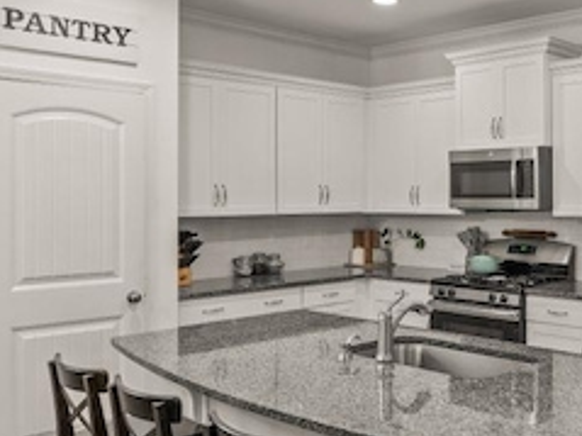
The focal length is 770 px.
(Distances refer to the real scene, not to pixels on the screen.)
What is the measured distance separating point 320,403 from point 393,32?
422 cm

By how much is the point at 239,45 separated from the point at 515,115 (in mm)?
2049

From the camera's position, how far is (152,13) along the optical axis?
4.50 metres

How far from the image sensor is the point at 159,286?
4.49 meters

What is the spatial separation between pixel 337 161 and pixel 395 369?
3.51 meters

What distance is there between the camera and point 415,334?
294cm

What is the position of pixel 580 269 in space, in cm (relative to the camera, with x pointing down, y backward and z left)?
(34, -480, -191)

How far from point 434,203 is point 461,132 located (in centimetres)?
60

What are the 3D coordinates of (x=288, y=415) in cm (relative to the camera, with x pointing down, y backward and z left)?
(50, -199, 0)

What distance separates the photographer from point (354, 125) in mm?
5946

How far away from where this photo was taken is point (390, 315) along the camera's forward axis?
2.60 metres

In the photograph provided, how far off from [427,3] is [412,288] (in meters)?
1.87

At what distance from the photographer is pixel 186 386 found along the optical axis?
8.01 ft

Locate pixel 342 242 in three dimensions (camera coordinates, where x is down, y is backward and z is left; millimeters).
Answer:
(199, -6253, -437)

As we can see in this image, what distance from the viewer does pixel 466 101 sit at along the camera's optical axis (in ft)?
16.8

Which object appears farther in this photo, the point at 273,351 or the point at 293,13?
the point at 293,13

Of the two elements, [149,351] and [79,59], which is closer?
[149,351]

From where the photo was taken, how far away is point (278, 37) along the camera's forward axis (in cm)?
585

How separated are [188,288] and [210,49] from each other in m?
1.69

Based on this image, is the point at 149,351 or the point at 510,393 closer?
the point at 510,393

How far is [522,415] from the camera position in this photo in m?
1.85

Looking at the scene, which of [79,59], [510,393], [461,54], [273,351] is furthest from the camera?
[461,54]

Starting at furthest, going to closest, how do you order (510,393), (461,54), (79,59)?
(461,54)
(79,59)
(510,393)
